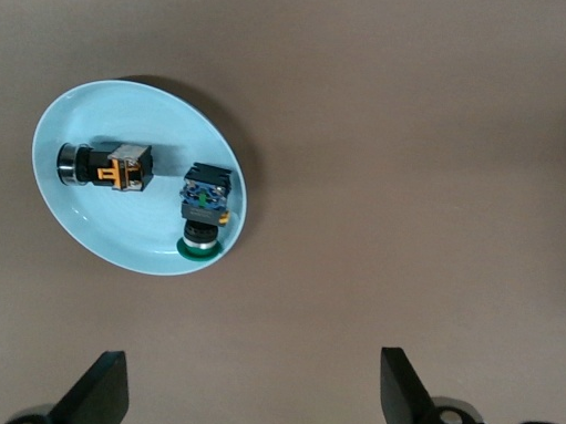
How far away does the orange switch at 111,167 sit from the point where this was shot in mm? Use a full sentence.
Answer:
From where the picture was taken, the orange switch at 111,167 is about 330 millimetres away.
Tell me the distance from the viewpoint to the black-and-teal component at 205,207. In mm, please. Use a full sentence.
Answer:
The estimated depth of the black-and-teal component at 205,207 from the camera is 345 millimetres.
Distance of point 129,111 from the lens in mm? Use a full sentence.
Answer:
Point 129,111 lies at roughly 340 millimetres from the camera.
Point 520,288 vs point 21,50: how much deeper into the scene is the first in mm? Use a full sentence.
Answer:
Point 520,288 sits deeper in the scene than point 21,50, by 57 millimetres.
Which is further off, point 400,242 or point 76,365? Use a full sentence.
Answer:
Between point 400,242 and point 76,365, the object deeper in the scene is point 76,365.
How much farther from the viewer is point 379,228 than point 285,58 in mm? Use a full sentence.
Answer:
The additional distance from the camera to point 379,228, beyond point 285,58, is 66 millimetres.
How far is it from the black-and-teal component at 205,207 over to the orange switch at 111,167 in mm? Use a full sentence.
Answer:
The real-world distance between the black-and-teal component at 205,207 and the orange switch at 111,167 is approximately 78 millimetres.
